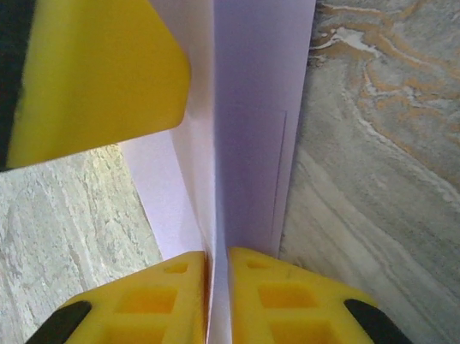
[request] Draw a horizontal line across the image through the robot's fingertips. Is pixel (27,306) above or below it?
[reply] Pixel (27,306) appears below the robot's fingertips in the image.
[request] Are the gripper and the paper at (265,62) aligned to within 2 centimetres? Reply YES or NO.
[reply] NO
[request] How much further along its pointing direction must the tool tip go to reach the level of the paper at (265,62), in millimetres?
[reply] It's 15 millimetres.
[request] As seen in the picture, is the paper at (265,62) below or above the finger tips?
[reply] The paper at (265,62) appears above the finger tips in the picture.
